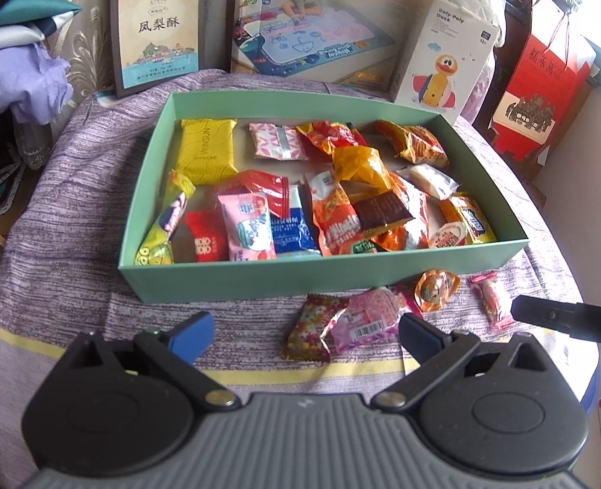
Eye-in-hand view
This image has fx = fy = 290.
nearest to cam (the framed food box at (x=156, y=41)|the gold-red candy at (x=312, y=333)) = the gold-red candy
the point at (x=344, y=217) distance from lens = 10.4 inches
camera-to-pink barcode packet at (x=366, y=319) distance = 8.6 inches
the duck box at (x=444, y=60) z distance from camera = 15.2 inches
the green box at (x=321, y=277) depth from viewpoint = 8.2 inches
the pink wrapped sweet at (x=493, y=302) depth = 9.7 inches
